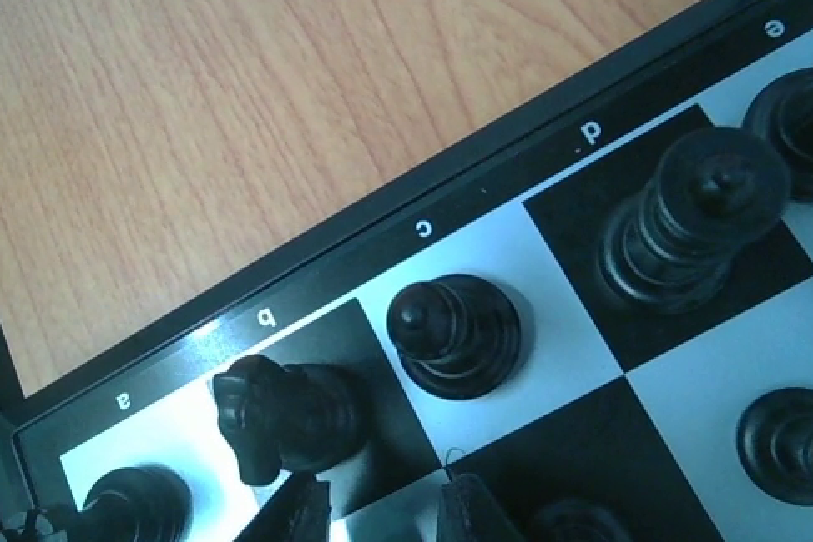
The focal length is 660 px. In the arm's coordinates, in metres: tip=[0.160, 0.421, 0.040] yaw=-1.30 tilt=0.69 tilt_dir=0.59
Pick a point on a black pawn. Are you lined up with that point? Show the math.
Black pawn: at (805, 449)
Spot straight below the gripper: (402, 503)
Offset right in the picture ≈ 0.053 m
Offset up in the picture ≈ 0.011 m
Picture right, in the arm's axes = (cos(yaw), sin(yaw)) = (cos(-1.30), sin(-1.30)) = (0.267, -0.964)
Picture up, in the arm's axes = (-sin(yaw), cos(yaw)) = (0.964, 0.267)
Move = offset right * picture right + offset up * picture up = 0.053 * (0.267, -0.964) + 0.011 * (0.964, 0.267) = (0.025, -0.048) m
New position = tip + move = (0.160, 0.421) + (0.025, -0.048) = (0.185, 0.373) m
Distance to move = sqrt(0.025^2 + (-0.048)^2) = 0.054 m
Lined up (within 0.02 m)? 0.054 >= 0.02, so no
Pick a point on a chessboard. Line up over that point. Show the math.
Chessboard: at (616, 411)
Spot straight below the gripper: (402, 503)
Offset right in the picture ≈ 0.033 m
Offset up in the picture ≈ 0.015 m
Picture right, in the arm's axes = (cos(yaw), sin(yaw)) = (cos(-1.30), sin(-1.30)) = (0.267, -0.964)
Picture up, in the arm's axes = (-sin(yaw), cos(yaw)) = (0.964, 0.267)
Move = offset right * picture right + offset up * picture up = 0.033 * (0.267, -0.964) + 0.015 * (0.964, 0.267) = (0.023, -0.028) m
New position = tip + move = (0.160, 0.421) + (0.023, -0.028) = (0.183, 0.393) m
Distance to move = sqrt(0.023^2 + (-0.028)^2) = 0.036 m
Lined up before moving (within 0.02 m)? 0.036 >= 0.02, so no
